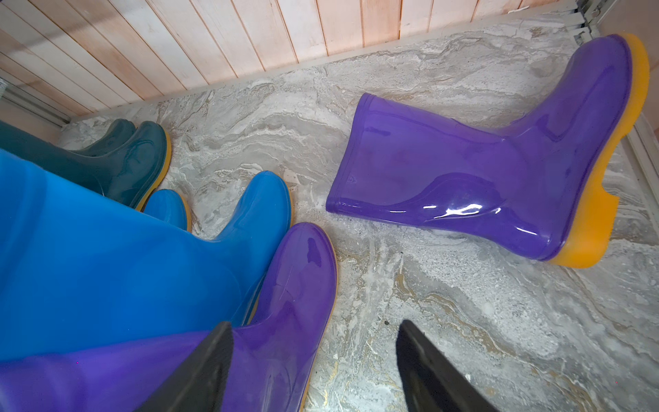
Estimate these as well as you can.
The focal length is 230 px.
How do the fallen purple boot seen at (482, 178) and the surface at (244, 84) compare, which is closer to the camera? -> The fallen purple boot seen at (482, 178)
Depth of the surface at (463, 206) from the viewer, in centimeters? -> 25.3 cm
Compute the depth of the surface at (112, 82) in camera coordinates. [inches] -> 21.2 in
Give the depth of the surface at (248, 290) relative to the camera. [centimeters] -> 28.4 cm
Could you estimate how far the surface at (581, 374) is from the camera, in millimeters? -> 225 mm
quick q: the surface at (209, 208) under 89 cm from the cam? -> Yes
